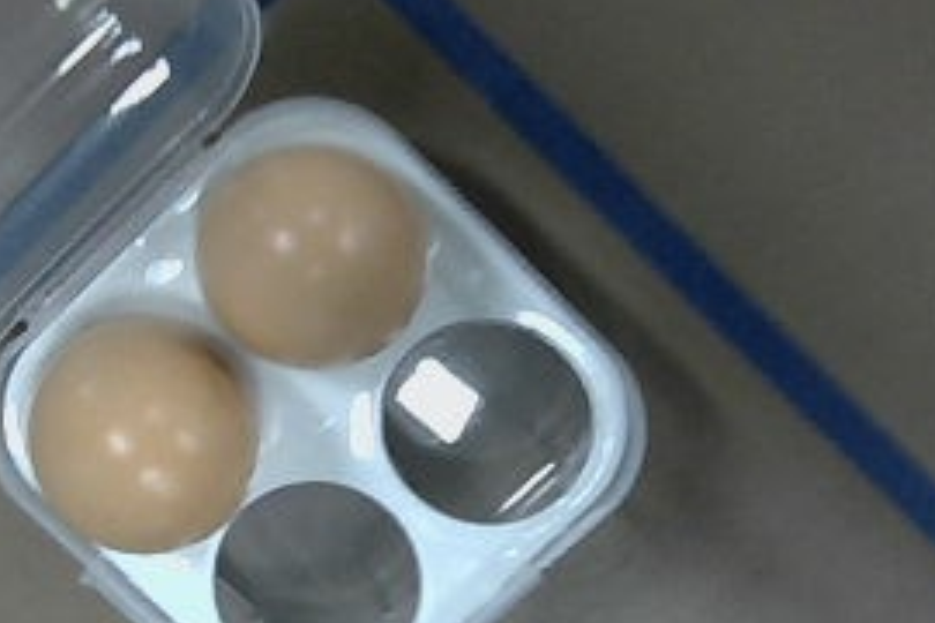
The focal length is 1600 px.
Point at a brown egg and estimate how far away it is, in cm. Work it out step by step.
Location: (140, 427)
Endpoints: (141, 320), (141, 552)
Size in pixels = 552 − 320 = 232 px
Real size ≈ 4.2 cm
Depth = focal length × real size / size in pixels = 1600 × 4.2 / 232 = 29.0 cm
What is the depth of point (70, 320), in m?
0.297
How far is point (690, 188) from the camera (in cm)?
32.7
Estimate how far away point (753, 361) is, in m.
0.333
